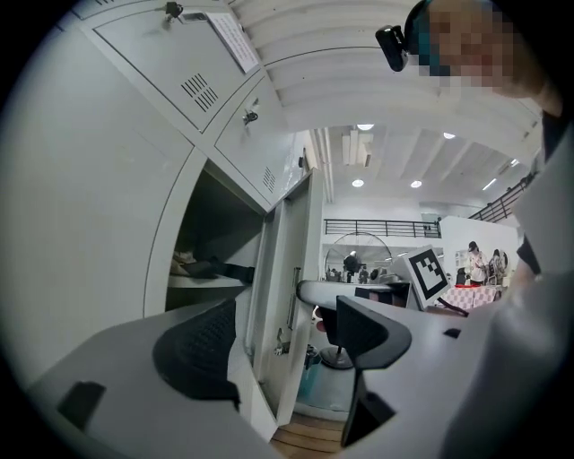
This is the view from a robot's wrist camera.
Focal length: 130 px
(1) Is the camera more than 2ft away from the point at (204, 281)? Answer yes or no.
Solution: no
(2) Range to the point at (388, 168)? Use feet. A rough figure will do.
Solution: 14ft
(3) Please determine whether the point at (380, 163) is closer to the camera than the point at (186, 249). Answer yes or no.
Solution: no
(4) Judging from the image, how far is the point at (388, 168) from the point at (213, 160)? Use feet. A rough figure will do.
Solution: 21ft
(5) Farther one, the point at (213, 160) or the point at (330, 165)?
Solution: the point at (330, 165)
